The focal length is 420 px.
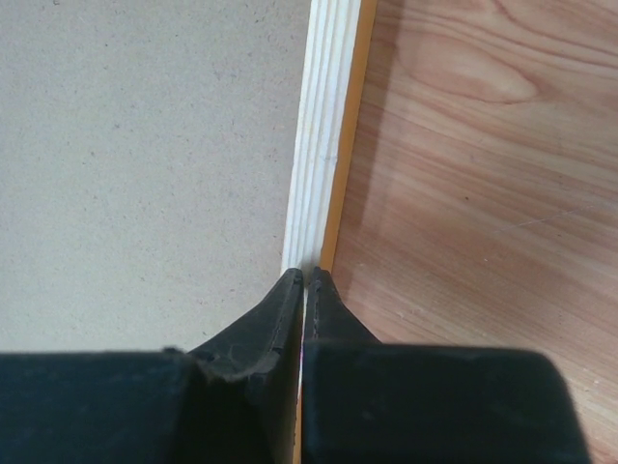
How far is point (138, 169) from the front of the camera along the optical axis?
0.585 ft

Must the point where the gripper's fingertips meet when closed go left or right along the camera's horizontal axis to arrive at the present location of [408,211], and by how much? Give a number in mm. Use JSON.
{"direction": "right", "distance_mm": 38}

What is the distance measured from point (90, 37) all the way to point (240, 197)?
0.087 meters

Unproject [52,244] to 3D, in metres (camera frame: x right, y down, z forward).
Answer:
(-0.133, 0.006, 0.216)

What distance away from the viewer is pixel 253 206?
6.48 inches

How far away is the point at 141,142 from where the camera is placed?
0.567 feet

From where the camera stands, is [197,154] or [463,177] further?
[197,154]

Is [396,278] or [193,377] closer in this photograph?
[193,377]

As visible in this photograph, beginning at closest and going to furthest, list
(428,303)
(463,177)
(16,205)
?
(463,177), (428,303), (16,205)

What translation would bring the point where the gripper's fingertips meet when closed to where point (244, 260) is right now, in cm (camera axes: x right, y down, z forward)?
(-2.5, -0.5, 2.7)

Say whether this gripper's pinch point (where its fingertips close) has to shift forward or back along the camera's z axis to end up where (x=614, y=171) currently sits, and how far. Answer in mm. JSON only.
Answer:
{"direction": "back", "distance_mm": 29}

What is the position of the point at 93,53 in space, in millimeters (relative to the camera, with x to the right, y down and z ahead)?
(-86, -71, 166)

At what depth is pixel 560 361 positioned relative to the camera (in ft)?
0.478

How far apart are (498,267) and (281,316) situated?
86 millimetres

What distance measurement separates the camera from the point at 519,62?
0.393 ft

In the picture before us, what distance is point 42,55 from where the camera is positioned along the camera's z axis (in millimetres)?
175

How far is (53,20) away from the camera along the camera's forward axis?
0.550 feet

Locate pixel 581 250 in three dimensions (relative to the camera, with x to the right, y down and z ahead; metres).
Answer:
(0.088, 0.006, 0.131)

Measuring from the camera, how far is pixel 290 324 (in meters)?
0.098

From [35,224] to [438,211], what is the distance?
0.200m

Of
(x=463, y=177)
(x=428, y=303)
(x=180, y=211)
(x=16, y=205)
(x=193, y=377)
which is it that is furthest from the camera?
(x=16, y=205)

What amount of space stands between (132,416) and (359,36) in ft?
0.414

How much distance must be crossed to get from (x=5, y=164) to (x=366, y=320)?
0.633 feet

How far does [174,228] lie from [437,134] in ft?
0.382

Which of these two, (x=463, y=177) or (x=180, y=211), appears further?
(x=180, y=211)

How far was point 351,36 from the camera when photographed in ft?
0.419

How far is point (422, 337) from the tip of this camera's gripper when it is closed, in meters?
0.055
